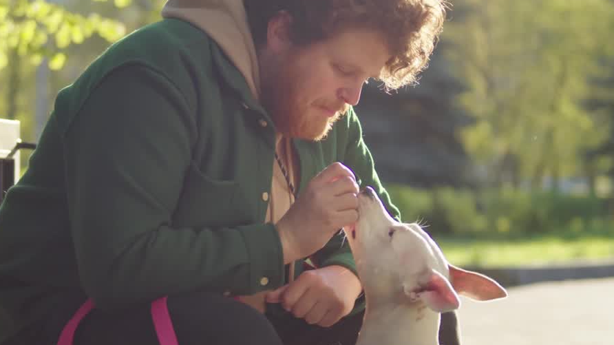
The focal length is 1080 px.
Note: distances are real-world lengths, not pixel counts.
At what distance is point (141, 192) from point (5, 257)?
55cm

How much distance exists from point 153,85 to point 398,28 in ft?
2.50

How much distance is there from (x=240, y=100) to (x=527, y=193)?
88.5 feet

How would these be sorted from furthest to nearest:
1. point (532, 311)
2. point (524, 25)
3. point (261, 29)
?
point (524, 25) > point (532, 311) > point (261, 29)

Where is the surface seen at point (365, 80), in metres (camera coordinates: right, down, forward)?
(0.18, -0.28, 3.35)

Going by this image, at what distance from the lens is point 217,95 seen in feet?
9.78

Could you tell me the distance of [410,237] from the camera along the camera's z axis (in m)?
3.23

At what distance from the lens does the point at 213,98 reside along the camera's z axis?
9.72 feet

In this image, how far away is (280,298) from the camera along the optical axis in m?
3.20

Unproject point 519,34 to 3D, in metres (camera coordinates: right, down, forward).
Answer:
(7.21, -4.68, 37.12)

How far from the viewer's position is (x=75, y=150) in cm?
279

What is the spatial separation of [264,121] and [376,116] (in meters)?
21.8

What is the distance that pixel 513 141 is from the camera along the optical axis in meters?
38.3

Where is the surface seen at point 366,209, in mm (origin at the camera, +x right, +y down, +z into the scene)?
(180, 112, 3280)

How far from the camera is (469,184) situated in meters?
25.9

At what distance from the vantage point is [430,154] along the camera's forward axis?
25319mm

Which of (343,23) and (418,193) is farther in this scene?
(418,193)

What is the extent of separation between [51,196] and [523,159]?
38.1 m

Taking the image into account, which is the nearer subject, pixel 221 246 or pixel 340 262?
pixel 221 246

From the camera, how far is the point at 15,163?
4.42m

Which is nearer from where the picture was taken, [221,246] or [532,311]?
[221,246]

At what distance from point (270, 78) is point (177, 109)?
44 centimetres

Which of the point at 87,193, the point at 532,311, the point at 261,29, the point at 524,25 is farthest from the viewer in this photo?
the point at 524,25
